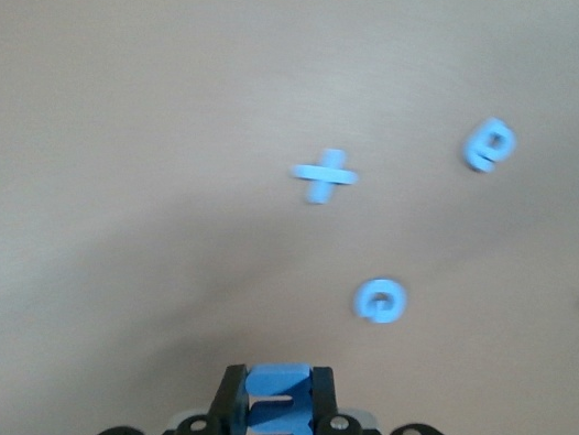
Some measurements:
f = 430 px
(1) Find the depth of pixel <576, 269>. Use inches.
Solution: Approximately 11 inches
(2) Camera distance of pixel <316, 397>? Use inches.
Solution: Approximately 5 inches
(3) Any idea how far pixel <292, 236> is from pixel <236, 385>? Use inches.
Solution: Approximately 6 inches
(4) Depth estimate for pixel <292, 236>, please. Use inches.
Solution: Approximately 11 inches
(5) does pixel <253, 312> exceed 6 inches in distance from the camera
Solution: Yes
